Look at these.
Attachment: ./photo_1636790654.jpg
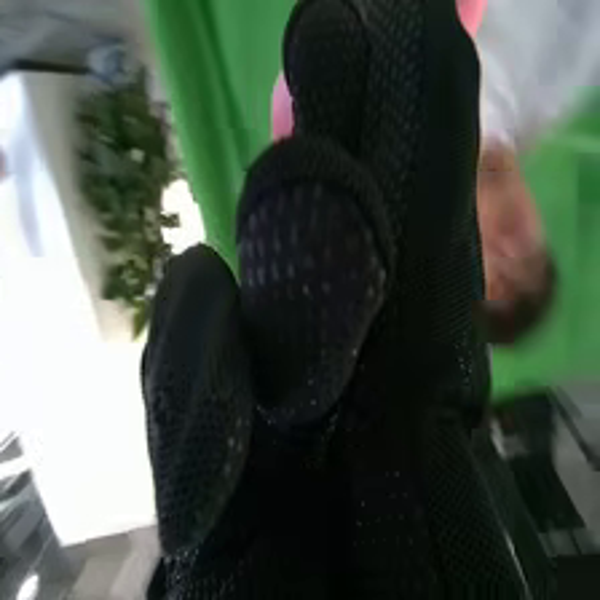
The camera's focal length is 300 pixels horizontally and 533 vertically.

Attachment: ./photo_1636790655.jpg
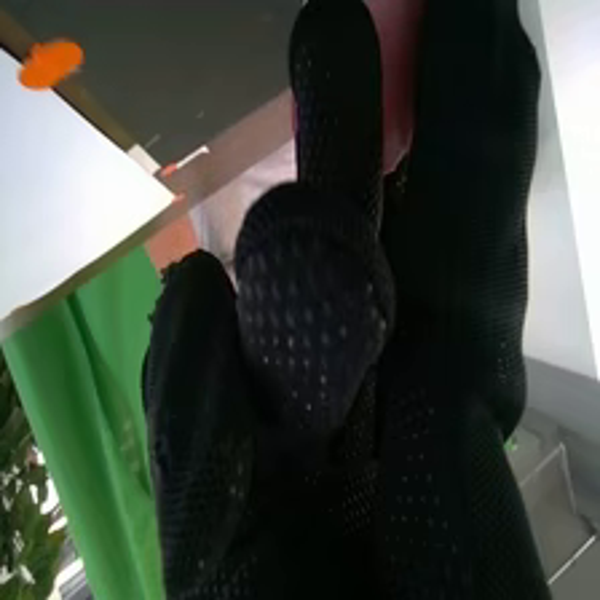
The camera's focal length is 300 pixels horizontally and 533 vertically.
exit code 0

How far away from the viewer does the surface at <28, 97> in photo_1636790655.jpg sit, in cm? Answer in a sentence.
The camera sees the surface at <28, 97> in photo_1636790655.jpg at a depth of 11 centimeters.
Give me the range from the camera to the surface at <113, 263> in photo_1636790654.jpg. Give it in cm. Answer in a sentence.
In camera coordinates, the surface at <113, 263> in photo_1636790654.jpg has a depth of 250 centimeters.
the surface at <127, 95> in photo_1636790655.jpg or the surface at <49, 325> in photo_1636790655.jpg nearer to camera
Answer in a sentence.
Between the surface at <127, 95> in photo_1636790655.jpg and the surface at <49, 325> in photo_1636790655.jpg, the one closer to the camera is the surface at <127, 95> in photo_1636790655.jpg.
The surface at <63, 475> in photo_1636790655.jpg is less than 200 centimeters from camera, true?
Yes.
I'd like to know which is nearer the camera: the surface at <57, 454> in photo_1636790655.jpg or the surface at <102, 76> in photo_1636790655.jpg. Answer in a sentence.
Of the surface at <57, 454> in photo_1636790655.jpg and the surface at <102, 76> in photo_1636790655.jpg, the one in front from the camera's view is the surface at <102, 76> in photo_1636790655.jpg.
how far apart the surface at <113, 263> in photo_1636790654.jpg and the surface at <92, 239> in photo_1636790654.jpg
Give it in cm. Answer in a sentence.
The Euclidean distance from the surface at <113, 263> in photo_1636790654.jpg to the surface at <92, 239> in photo_1636790654.jpg measures 19 centimeters.
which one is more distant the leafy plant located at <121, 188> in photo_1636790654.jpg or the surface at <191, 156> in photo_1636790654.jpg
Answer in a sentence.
Out of the leafy plant located at <121, 188> in photo_1636790654.jpg and the surface at <191, 156> in photo_1636790654.jpg, the one further from the camera is the leafy plant located at <121, 188> in photo_1636790654.jpg.
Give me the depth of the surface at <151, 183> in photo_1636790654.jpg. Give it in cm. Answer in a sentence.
In camera coordinates, the surface at <151, 183> in photo_1636790654.jpg has a depth of 250 centimeters.
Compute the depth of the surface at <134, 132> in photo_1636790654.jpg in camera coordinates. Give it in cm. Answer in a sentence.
The camera sees the surface at <134, 132> in photo_1636790654.jpg at a depth of 247 centimeters.
